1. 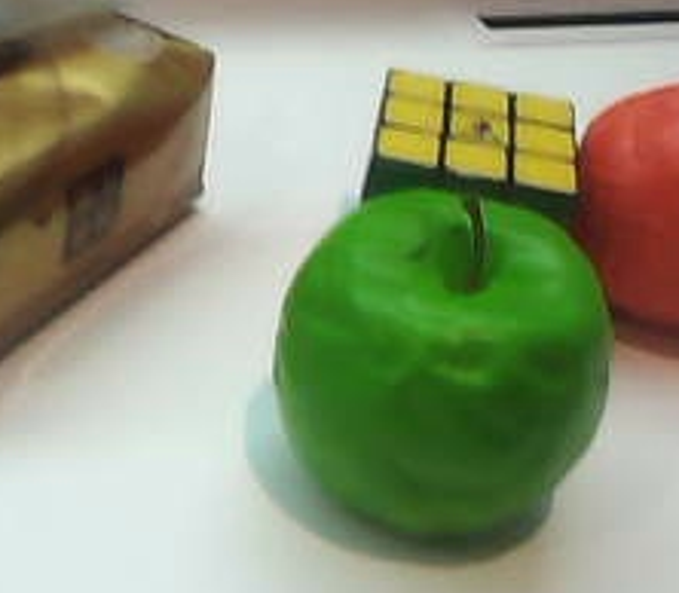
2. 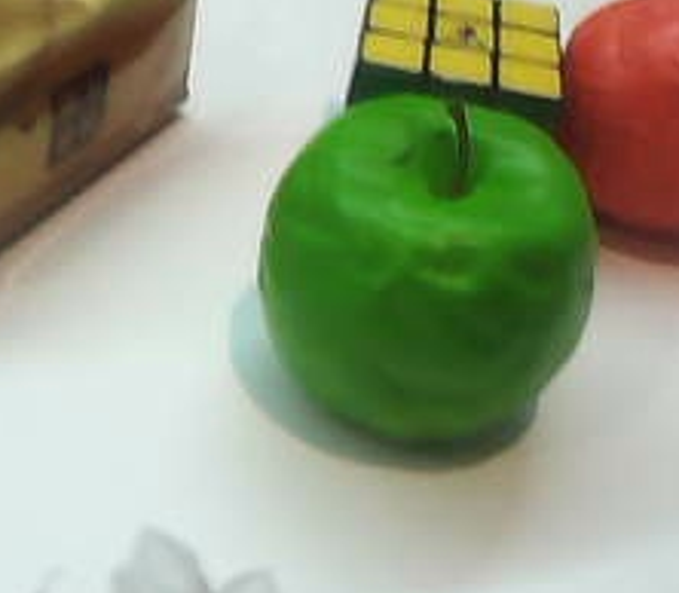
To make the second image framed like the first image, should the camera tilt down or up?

up

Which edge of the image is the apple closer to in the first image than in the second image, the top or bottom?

bottom

